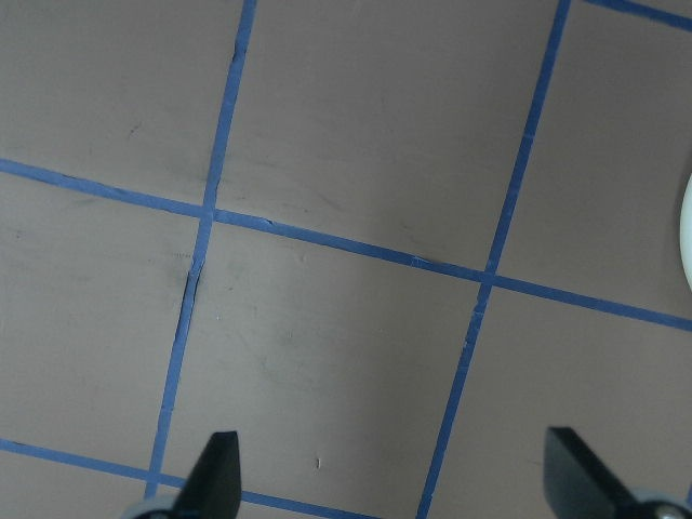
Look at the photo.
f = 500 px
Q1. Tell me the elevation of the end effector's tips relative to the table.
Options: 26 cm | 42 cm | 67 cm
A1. 26 cm

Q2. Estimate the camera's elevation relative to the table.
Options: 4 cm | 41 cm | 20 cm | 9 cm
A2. 41 cm

